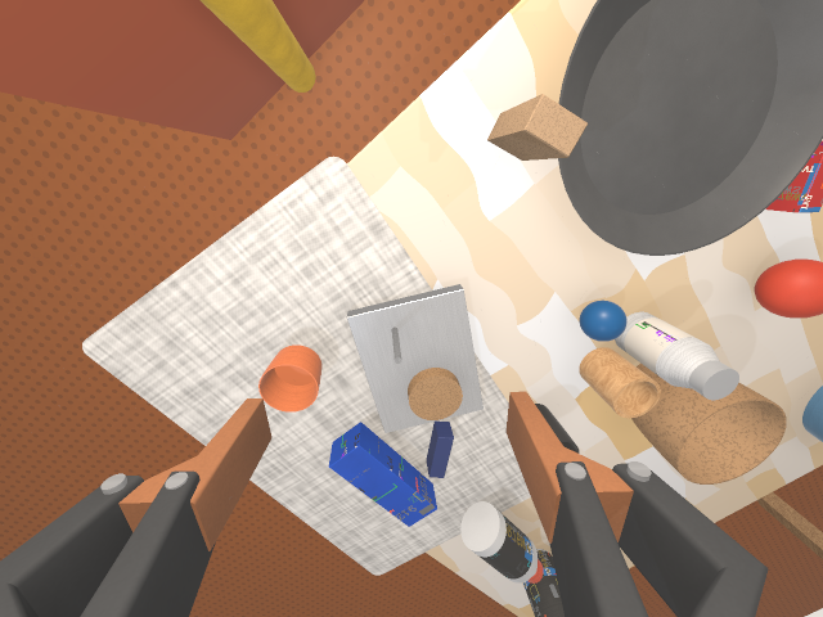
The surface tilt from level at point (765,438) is 90°.
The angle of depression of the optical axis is 67°.
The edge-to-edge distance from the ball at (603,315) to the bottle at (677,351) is 1.9 cm.
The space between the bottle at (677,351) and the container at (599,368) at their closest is 0.5 cm.
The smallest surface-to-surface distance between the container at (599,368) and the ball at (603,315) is 2.6 cm.
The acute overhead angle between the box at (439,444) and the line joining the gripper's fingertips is 80°.
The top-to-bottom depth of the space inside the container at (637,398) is 5.6 cm.
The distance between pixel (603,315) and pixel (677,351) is 6.3 cm.
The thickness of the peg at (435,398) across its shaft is 5.3 cm.
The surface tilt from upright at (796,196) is 0°.
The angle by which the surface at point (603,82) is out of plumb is 90°.
